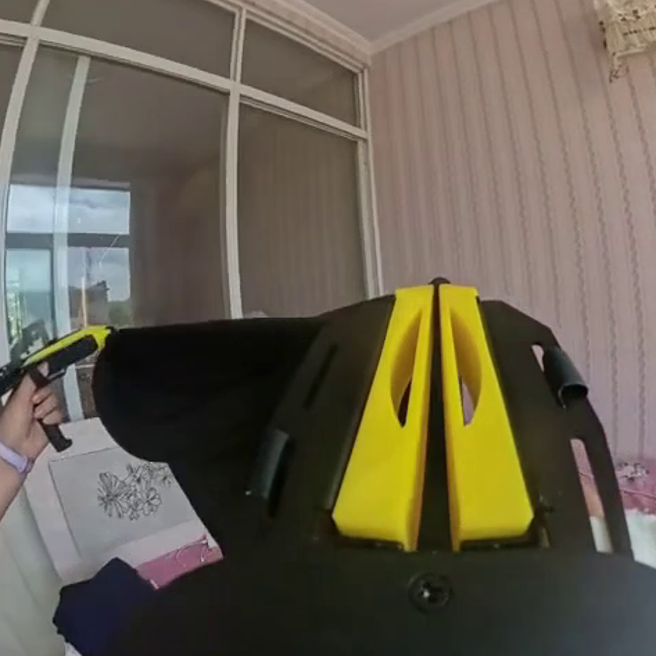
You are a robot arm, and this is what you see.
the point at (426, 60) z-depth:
176.8 cm
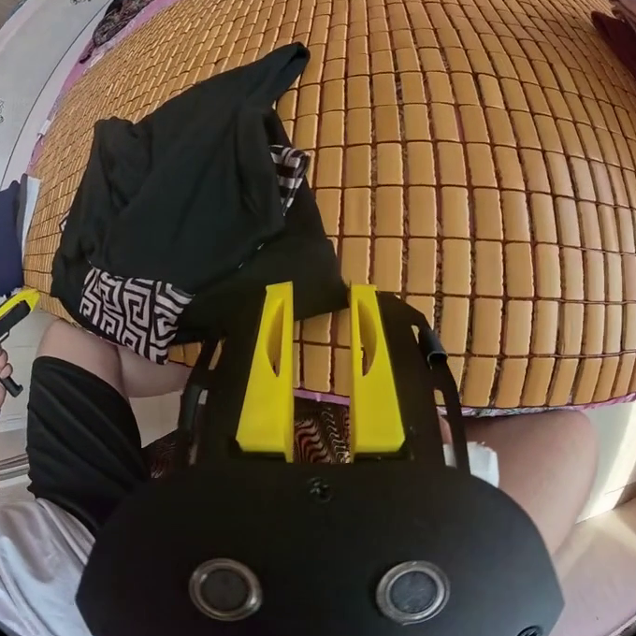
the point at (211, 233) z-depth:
18.2 cm
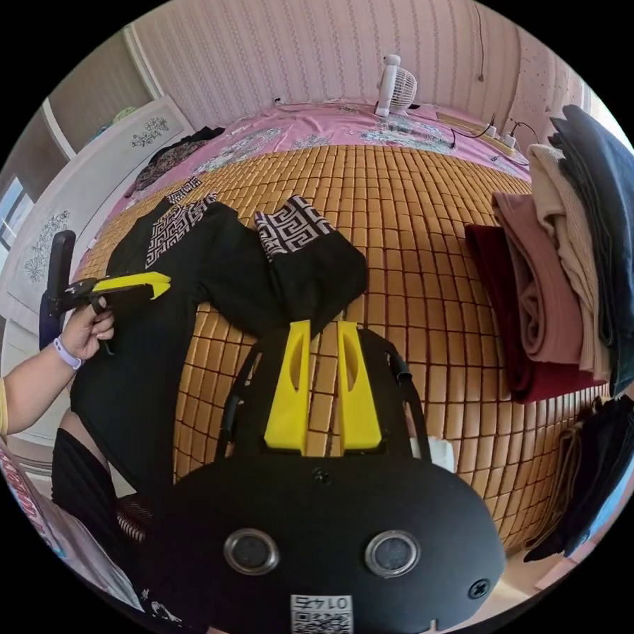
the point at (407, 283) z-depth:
20.7 cm
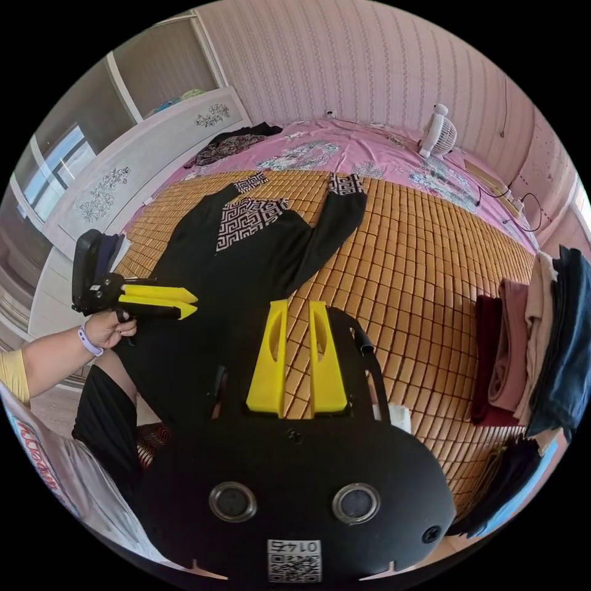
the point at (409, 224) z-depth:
31.2 cm
